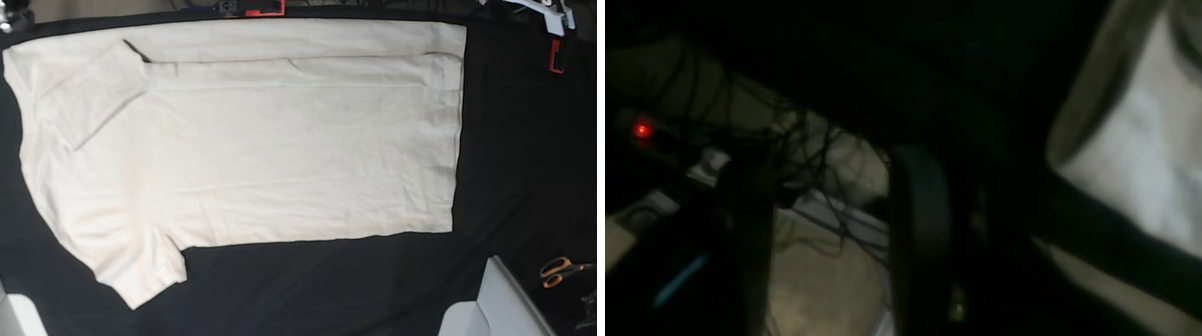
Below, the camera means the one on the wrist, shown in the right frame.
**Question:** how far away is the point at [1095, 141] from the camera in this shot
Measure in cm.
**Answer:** 15.2 centimeters

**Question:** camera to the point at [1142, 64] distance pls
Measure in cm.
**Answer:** 15.5 centimeters

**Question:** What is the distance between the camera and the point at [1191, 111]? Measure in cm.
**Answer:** 16.1 centimeters

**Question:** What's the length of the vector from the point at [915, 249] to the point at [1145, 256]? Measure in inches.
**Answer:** 4.1 inches

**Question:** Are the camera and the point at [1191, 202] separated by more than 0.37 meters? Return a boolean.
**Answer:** false

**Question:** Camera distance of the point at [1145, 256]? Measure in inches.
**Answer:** 6.4 inches

